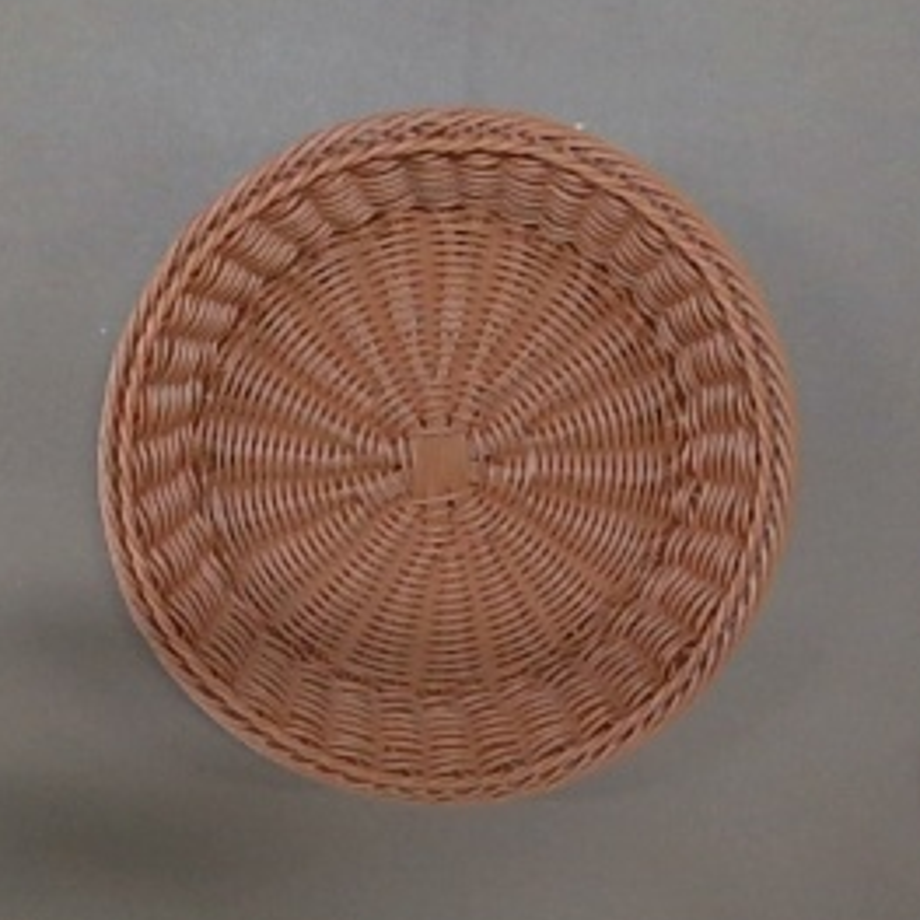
Operator: Confirm or deny: the reddish-brown wicker basket at (x=446, y=432) is wider than 0.6 metres.
Robot: No
